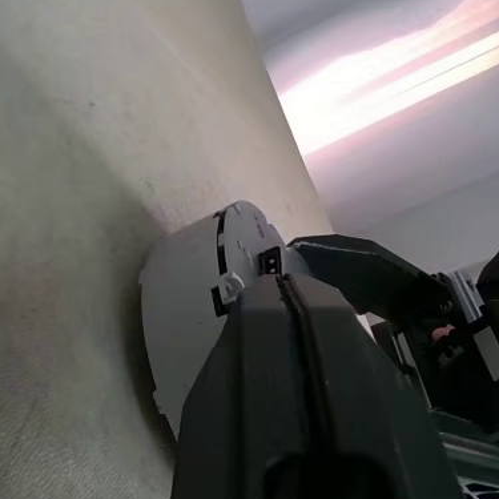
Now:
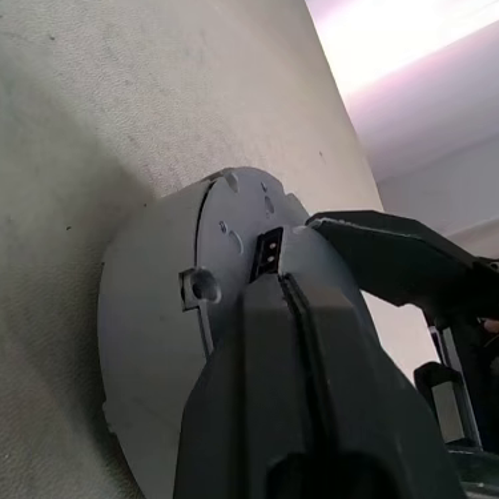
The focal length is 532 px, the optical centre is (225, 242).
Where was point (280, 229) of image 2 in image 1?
[276, 248]
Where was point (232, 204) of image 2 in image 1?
[241, 227]
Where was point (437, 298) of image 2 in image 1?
[390, 307]
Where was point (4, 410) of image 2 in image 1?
[85, 376]
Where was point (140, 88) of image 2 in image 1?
[150, 145]
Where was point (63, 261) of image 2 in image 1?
[112, 274]
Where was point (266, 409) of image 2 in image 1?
on the gripper
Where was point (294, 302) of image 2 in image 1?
on the gripper
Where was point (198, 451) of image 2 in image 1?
on the gripper
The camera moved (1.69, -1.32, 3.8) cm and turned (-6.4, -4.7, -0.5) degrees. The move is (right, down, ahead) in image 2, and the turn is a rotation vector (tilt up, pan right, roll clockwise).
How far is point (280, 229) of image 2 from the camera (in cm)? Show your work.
Match in image 1: (276, 248)
Lens distortion: small
Corrected for the turn = (276, 248) rotated by (6.4, 4.7, 0.5) degrees = (321, 189)
Shift in x = 321 - 280 = 41 px
Pixels from centre = 321 - 225 = 96 px
Depth = (focal length * move right - pixels from centre * move ahead) / shift = (532 * 1.69 - 96 * 3.8) / 41 = (899.08 - 364.8) / 41 = 534.28 / 41 = 13.0 cm
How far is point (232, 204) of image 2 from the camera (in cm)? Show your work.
Match in image 1: (241, 227)
Lens distortion: small
Corrected for the turn = (241, 227) rotated by (6.4, 4.7, 0.5) degrees = (286, 167)
Shift in x = 286 - 232 = 54 px
Pixels from centre = 286 - 225 = 61 px
Depth = (focal length * move right - pixels from centre * move ahead) / shift = (532 * 1.69 - 61 * 3.8) / 54 = (899.08 - 231.8) / 54 = 667.28 / 54 = 12.4 cm
